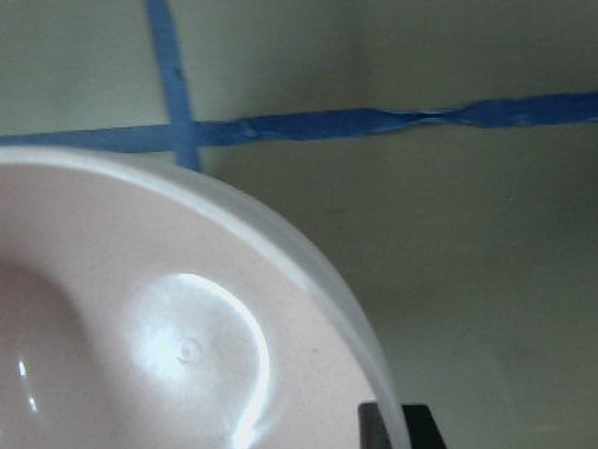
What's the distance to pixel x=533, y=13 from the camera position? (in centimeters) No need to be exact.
20

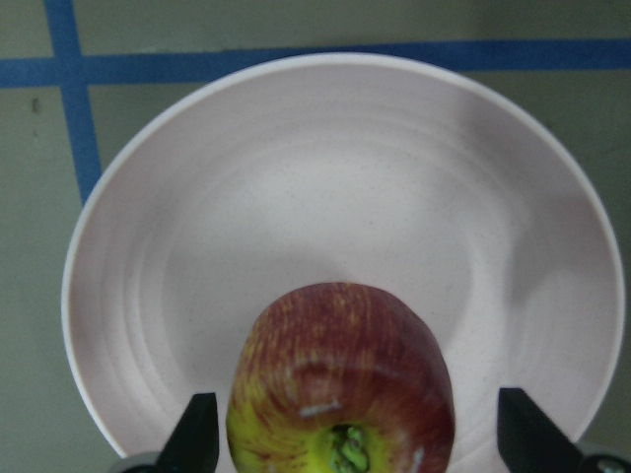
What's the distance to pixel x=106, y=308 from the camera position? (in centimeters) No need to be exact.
17

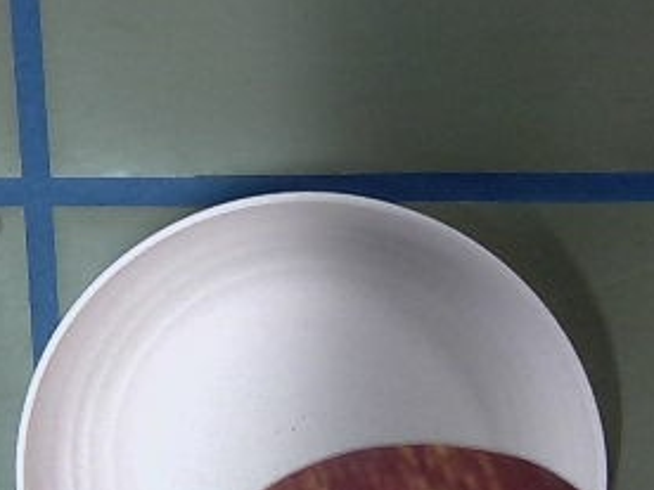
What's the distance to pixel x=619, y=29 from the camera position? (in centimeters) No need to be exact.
37

